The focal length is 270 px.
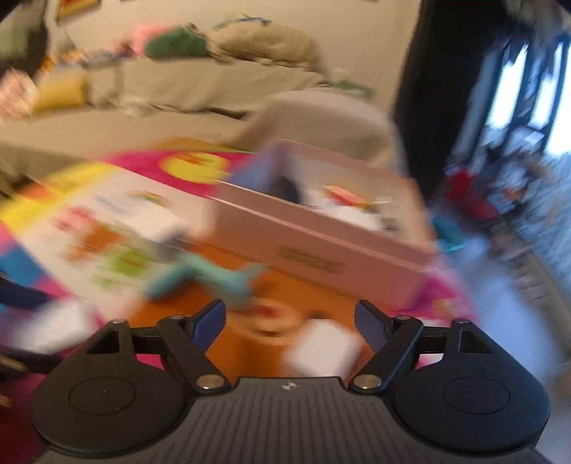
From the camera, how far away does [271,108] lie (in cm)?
47.2

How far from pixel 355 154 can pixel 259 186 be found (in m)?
0.242

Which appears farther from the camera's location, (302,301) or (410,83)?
(410,83)

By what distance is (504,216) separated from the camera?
2.009m

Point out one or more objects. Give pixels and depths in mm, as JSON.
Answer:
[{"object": "blurred white block", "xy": [321, 352], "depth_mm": 161}, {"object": "crank", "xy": [211, 278], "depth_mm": 197}]

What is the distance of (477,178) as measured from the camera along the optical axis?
233.8 cm

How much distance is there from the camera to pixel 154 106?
1085 millimetres

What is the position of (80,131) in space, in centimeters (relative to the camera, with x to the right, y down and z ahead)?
(-81.5, -43.0, 74.2)

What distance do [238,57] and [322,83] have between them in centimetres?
39.9

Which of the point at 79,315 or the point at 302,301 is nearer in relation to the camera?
the point at 79,315

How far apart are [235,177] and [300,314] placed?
140mm

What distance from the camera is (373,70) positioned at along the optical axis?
1075mm

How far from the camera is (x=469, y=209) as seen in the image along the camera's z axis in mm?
2320

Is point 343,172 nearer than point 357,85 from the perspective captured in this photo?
Yes

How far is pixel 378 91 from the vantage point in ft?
3.118

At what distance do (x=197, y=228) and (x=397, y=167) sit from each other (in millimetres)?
377

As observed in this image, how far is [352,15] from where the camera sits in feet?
3.070

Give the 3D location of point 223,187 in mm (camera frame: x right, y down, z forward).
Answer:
(-56, -46, 219)
